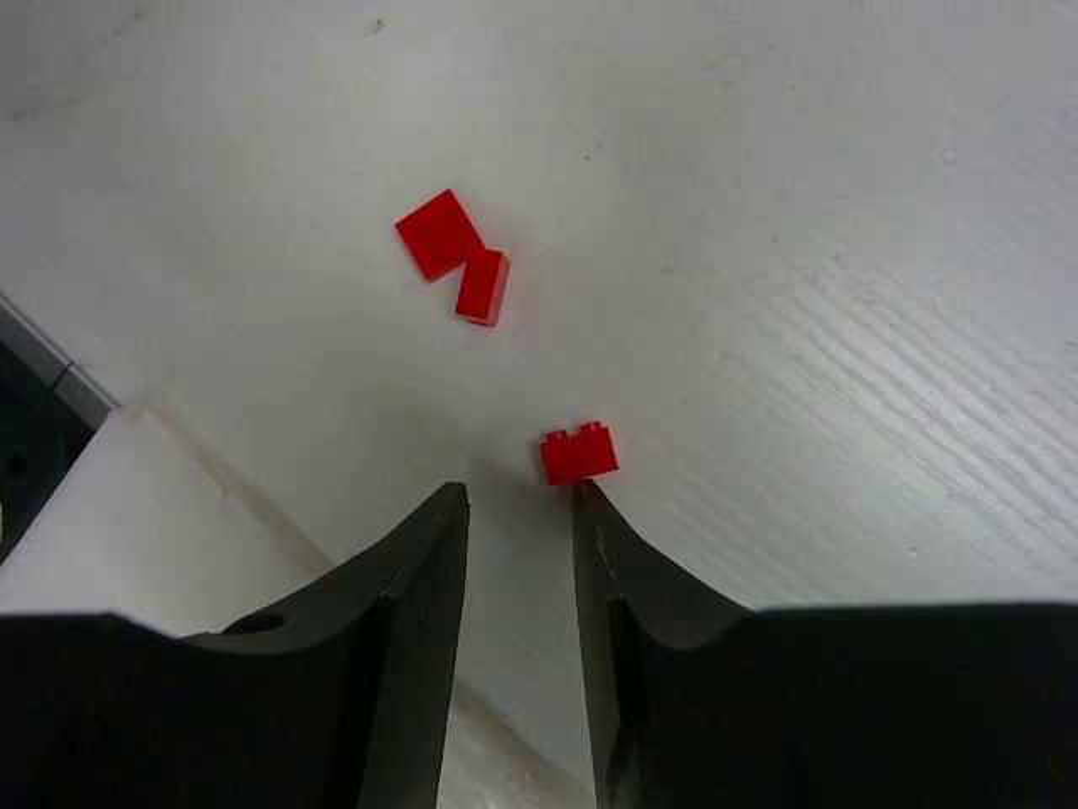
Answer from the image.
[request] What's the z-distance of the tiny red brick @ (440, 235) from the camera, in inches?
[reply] The depth is 6.1 inches.
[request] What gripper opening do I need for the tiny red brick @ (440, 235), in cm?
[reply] I'd estimate 1.5 centimetres.
